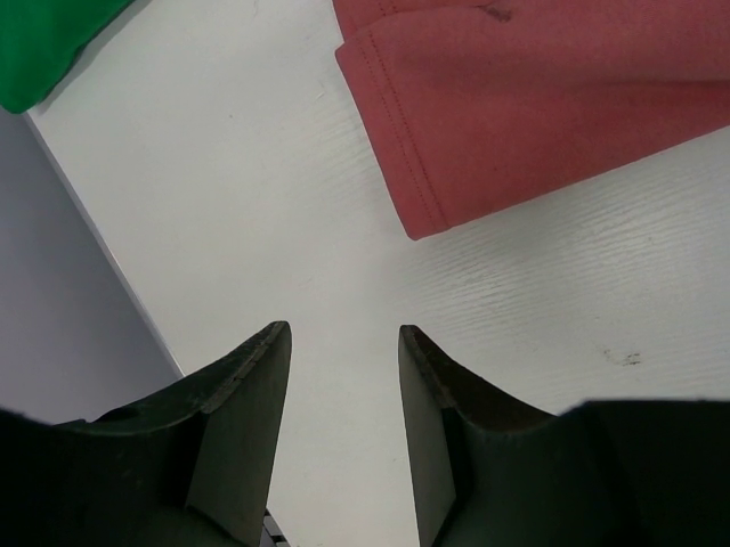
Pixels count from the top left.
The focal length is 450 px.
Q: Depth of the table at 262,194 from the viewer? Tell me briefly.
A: Somewhere near 25.9cm.
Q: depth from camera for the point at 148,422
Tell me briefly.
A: 6.7cm or so.
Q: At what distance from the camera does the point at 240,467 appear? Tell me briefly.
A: Roughly 9.3cm.
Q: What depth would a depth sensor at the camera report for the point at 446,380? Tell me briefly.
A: The depth is 9.4cm.
